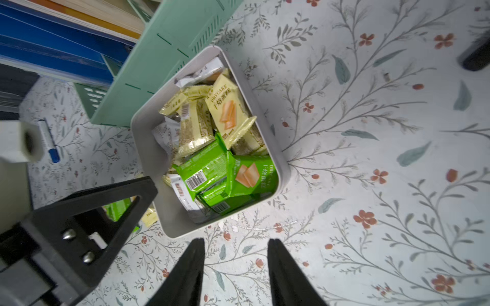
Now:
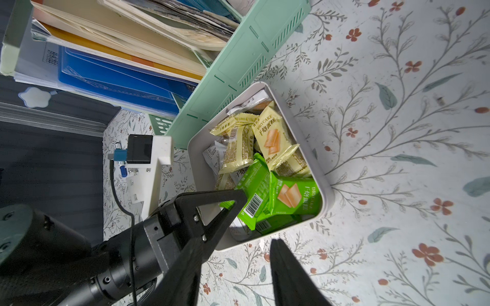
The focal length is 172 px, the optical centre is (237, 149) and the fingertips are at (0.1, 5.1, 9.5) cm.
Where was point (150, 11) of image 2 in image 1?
out of view
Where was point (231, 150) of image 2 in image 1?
[185, 129]
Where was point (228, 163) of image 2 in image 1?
[184, 144]
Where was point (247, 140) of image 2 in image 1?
[203, 115]
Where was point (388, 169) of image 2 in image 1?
[338, 144]
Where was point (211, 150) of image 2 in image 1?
[162, 127]
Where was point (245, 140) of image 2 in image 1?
[201, 116]
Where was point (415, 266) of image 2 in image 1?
[354, 229]
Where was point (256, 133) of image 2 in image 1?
[210, 106]
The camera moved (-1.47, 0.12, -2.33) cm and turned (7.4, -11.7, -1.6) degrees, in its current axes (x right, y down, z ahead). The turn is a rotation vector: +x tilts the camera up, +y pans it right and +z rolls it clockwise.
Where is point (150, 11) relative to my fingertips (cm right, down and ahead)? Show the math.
In image 1: out of view, so can't triangulate
Depth by eye ≈ 21.6 cm
Right of the camera ≈ -11.0 cm
Down from the camera ≈ -16.3 cm
Offset = (right, down, depth) − fingertips = (-11.0, -16.3, 21.6) − (0.1, 5.1, 9.5) = (-11.1, -21.4, 12.1) cm
Between the fingers? no
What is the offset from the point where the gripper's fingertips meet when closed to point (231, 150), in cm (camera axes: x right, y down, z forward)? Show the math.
In image 1: (185, 129)
Lens distortion: small
With the camera's turn undone = (185, 129) rotated by (-7.4, 11.7, 1.6) degrees = (222, 151)
Shift in x = 222 − 231 = -9 px, too small to triangulate
Depth by eye ≈ 25.5 cm
Right of the camera = (x − centre x) × depth ÷ focal length = (231 − 237) × 25.5 ÷ 172 = -0.9 cm
Down from the camera = (y − centre y) × depth ÷ focal length = (150 − 149) × 25.5 ÷ 172 = 0.1 cm
Offset = (right, down, depth) − fingertips = (-0.9, 0.1, 25.5) − (0.1, 5.1, 9.5) = (-1.0, -5.0, 16.0) cm
Between the fingers? no
